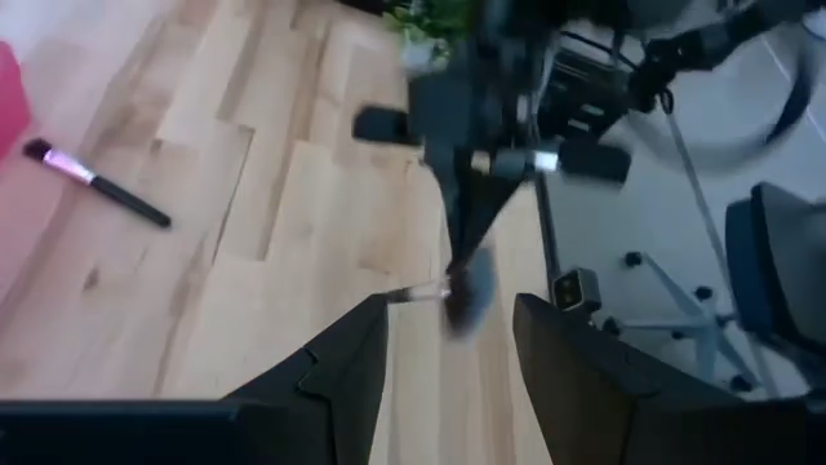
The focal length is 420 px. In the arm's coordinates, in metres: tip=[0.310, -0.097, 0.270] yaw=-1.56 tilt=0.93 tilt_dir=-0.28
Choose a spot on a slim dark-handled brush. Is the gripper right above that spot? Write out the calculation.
Slim dark-handled brush: pixel (39, 149)
Going straight down, the gripper lands at: (306, 422)
Offset right in the image ≈ -0.259 m
Offset up in the image ≈ 0.211 m
Image right, in the arm's axes = (cos(yaw), sin(yaw)) = (cos(-1.56), sin(-1.56)) = (0.011, -1.000)
Image up, in the arm's axes = (-sin(yaw), cos(yaw)) = (1.000, 0.011)
Move = offset right × image right + offset up × image up = -0.259 × (0.011, -1.000) + 0.211 × (1.000, 0.011) = (0.208, 0.261) m
Target = tip + move = (0.310, -0.097) + (0.208, 0.261) = (0.518, 0.164) m
Distance to move = √(0.208² + 0.261²) = 0.334 m
Lined up (within 0.02 m)? 0.334 ≥ 0.02, so no
